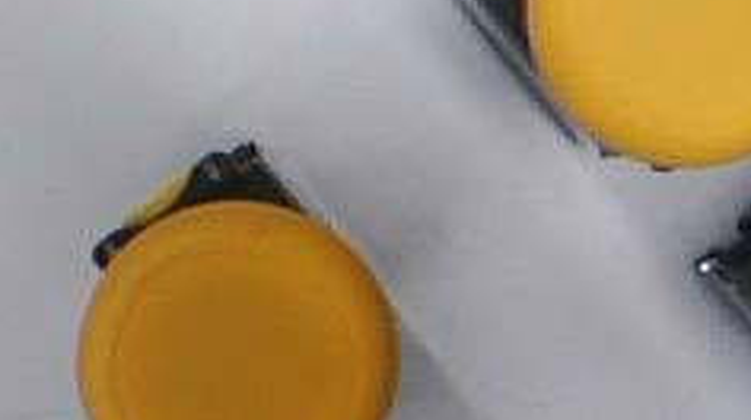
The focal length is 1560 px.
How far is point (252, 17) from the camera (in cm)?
25.5
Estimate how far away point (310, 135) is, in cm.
25.8
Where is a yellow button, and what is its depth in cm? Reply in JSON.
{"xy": [240, 335], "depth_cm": 18.3}
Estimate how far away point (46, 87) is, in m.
0.255
